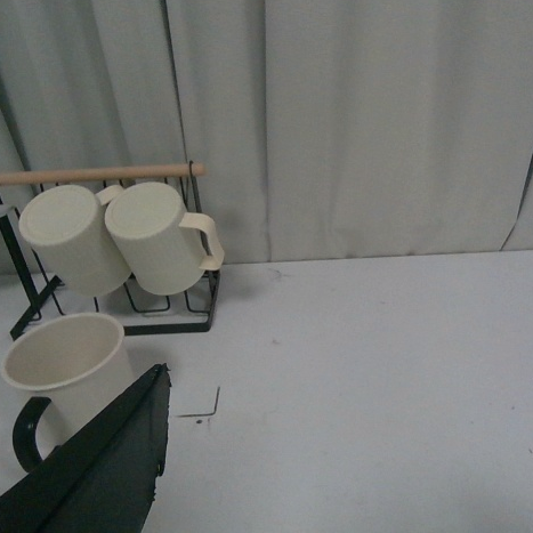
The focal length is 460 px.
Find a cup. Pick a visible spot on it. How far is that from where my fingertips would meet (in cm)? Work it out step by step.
Where the fingertips would meet: at (336, 366), depth ≈ 10.0 cm
Cup: at (152, 227), depth ≈ 42.3 cm
Ahead = object depth − fingertip depth = 42.3 − 10.0 = 32.3 cm
Right of the fingertips ≈ -14.6 cm
Down from the fingertips ≈ -5.7 cm
Straight-line distance = √(ahead² + right² + down²) = √(32.3² + (-14.6)² + (-5.7)²) = 35.9 cm
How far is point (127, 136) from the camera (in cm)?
51.9
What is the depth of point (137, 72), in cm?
47.6
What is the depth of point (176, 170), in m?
0.489
